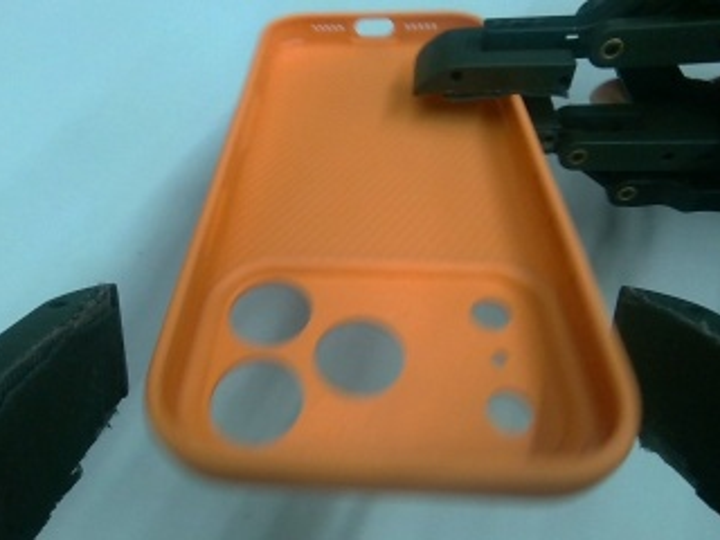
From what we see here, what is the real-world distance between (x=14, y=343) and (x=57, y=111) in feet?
0.63

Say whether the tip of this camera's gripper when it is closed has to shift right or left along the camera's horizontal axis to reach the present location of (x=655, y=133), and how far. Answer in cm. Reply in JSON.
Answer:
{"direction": "right", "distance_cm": 9.1}

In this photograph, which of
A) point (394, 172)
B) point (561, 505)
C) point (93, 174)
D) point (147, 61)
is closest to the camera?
point (394, 172)

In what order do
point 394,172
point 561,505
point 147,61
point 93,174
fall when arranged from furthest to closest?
point 147,61 > point 93,174 > point 561,505 > point 394,172

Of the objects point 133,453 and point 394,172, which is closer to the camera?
point 394,172

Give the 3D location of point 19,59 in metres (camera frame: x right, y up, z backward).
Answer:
(-0.163, 0.101, -0.220)

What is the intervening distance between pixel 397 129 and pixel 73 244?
0.13 m

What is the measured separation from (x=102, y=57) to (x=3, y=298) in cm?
13.1

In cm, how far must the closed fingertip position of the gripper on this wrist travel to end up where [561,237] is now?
4.8

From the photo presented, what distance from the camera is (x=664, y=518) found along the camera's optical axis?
0.18m

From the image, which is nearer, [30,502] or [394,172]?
[30,502]

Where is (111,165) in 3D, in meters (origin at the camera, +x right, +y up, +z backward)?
(-0.107, 0.045, -0.202)

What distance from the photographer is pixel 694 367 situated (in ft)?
0.24

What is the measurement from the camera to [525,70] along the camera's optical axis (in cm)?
13.0

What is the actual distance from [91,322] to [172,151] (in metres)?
0.16

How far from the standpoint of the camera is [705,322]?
74 millimetres

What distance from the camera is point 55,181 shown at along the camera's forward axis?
0.19m

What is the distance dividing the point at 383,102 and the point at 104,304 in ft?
0.34

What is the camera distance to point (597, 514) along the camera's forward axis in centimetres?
17.6

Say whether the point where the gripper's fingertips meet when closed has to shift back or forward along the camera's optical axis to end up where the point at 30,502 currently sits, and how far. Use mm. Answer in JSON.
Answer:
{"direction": "back", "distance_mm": 55}

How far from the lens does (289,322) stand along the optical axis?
18.5 centimetres

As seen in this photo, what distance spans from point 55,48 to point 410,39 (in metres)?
0.18

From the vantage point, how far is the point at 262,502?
15.5cm

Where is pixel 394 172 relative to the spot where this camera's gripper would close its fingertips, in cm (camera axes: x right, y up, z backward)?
(0.9, 3.3, -1.5)

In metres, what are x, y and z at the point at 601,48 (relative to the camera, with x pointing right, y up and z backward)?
(0.067, 0.062, -0.141)

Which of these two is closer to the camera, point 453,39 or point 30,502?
point 30,502

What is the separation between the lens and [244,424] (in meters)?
0.17
